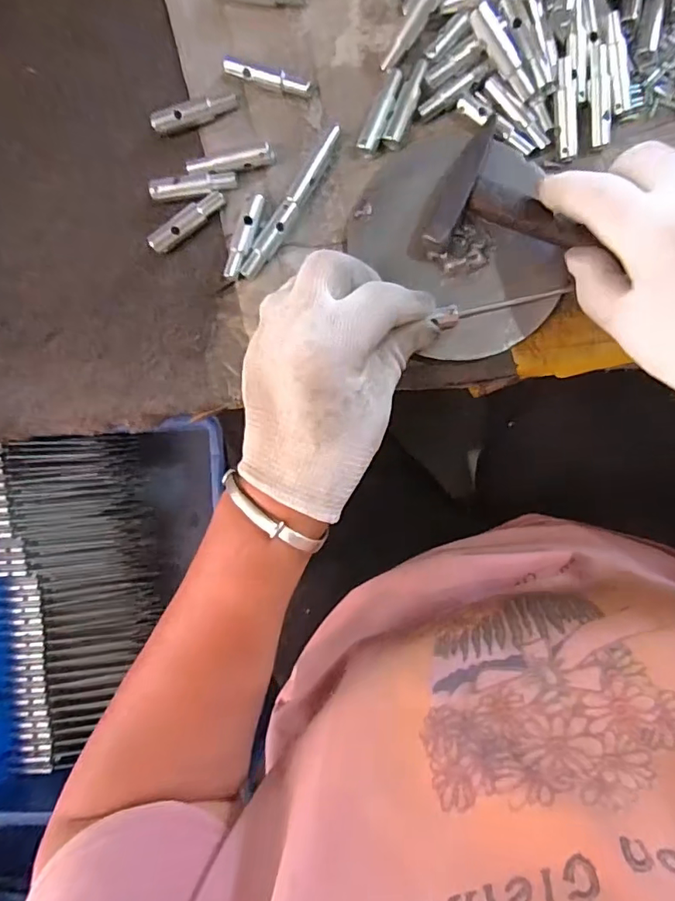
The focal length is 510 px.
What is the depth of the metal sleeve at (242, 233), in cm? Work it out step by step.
Edges: (262, 194), (225, 281)
Real size ~ 5.6 cm
Apparent size = sqrt((262 - 225)**2 + (281 - 194)**2) = 95 px
Depth = focal length * real size / apparent size = 510 * 5.6 / 95 = 30.1 cm
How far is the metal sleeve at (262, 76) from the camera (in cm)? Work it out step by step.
Edges: (222, 66), (314, 90)
Real size ~ 5.6 cm
Apparent size = sqrt((314 - 222)**2 + (90 - 66)**2) = 95 px
Depth = focal length * real size / apparent size = 510 * 5.6 / 95 = 30.1 cm
